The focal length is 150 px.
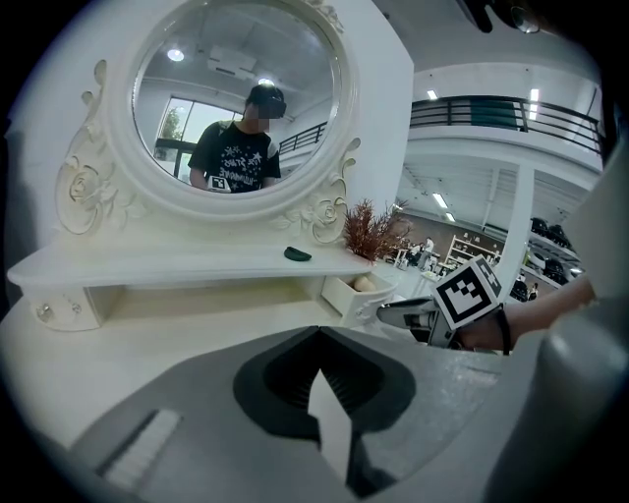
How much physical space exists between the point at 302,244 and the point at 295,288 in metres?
0.111

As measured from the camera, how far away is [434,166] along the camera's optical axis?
7.446ft

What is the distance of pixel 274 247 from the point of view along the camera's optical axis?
317 mm

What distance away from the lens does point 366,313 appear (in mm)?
267

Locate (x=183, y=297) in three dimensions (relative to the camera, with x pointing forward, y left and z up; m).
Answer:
(0.209, 0.241, -0.082)

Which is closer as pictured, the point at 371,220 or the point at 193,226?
the point at 193,226

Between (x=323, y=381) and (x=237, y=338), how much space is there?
0.132m

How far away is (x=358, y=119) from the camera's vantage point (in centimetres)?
32.5

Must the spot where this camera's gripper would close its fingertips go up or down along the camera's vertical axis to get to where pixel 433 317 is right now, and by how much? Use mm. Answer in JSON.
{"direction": "down", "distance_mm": 41}

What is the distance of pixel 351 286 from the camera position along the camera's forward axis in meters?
0.353

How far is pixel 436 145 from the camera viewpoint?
1.696 metres

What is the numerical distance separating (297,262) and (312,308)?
0.104m

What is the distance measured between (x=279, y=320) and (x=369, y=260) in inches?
11.42

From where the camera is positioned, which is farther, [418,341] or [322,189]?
[322,189]

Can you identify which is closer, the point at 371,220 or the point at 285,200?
the point at 285,200

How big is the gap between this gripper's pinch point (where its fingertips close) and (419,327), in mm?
181

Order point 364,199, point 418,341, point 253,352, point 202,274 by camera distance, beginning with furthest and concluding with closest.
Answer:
point 364,199, point 418,341, point 202,274, point 253,352

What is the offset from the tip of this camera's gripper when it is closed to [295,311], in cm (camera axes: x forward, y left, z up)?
(16.5, 4.9, -6.4)

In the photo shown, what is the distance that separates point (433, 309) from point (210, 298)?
1.203ft

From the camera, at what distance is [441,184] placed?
280.8 centimetres

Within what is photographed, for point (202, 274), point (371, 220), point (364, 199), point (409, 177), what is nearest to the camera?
point (202, 274)

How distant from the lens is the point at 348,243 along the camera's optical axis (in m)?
0.454

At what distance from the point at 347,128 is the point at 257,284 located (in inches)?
17.68

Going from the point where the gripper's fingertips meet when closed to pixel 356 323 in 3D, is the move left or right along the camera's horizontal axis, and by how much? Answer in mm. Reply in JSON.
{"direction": "right", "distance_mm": 69}

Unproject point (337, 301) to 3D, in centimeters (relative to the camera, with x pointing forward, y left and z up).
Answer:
(28.2, -4.1, -9.7)

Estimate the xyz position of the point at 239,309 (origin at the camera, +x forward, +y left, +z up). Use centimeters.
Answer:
(23.6, 13.7, -10.3)

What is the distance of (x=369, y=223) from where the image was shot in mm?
404
